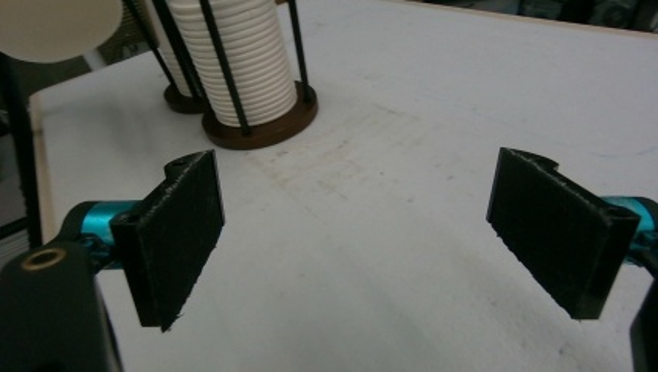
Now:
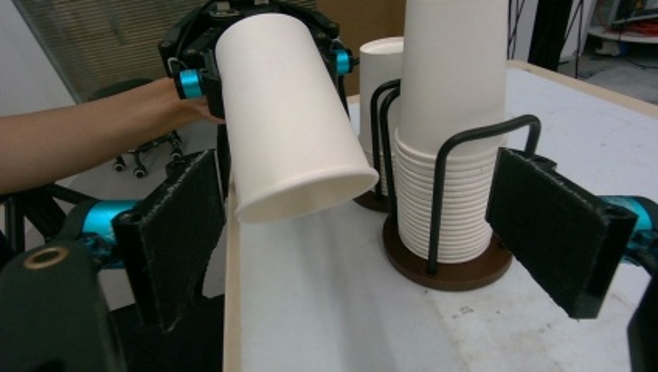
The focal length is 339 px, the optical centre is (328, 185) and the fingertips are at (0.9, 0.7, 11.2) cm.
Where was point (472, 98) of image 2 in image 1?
out of view
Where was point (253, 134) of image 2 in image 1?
out of view
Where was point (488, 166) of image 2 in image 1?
[256, 9]
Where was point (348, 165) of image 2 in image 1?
out of view
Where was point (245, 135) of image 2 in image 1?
out of view
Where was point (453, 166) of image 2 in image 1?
[221, 11]
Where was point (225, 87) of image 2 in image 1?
out of view
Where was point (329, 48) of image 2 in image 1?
out of view
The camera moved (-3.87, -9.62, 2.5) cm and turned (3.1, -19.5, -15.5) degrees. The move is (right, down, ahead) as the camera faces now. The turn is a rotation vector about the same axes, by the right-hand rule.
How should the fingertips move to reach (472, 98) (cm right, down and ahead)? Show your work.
Same point in image 1: out of view, so can't triangulate
Depth ≈ 18.7 cm
Right of the camera = (x - centre x) * depth / focal length = (472 - 328) * 18.7 / 339 = 7.9 cm
Down from the camera = (y - centre y) * depth / focal length = (98 - 185) * 18.7 / 339 = -4.8 cm
Offset = (right, down, depth) - fingertips = (7.9, -4.8, 18.7) - (0.9, 0.7, 11.2) = (7.0, -5.5, 7.5) cm
Between the fingers? no
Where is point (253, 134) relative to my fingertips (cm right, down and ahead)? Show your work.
Same point in image 1: out of view, so can't triangulate
Depth ≈ 14.7 cm
Right of the camera = (x - centre x) * depth / focal length = (253 - 328) * 14.7 / 339 = -3.3 cm
Down from the camera = (y - centre y) * depth / focal length = (134 - 185) * 14.7 / 339 = -2.2 cm
Offset = (right, down, depth) - fingertips = (-3.3, -2.2, 14.7) - (0.9, 0.7, 11.2) = (-4.2, -2.9, 3.5) cm
Between the fingers? no
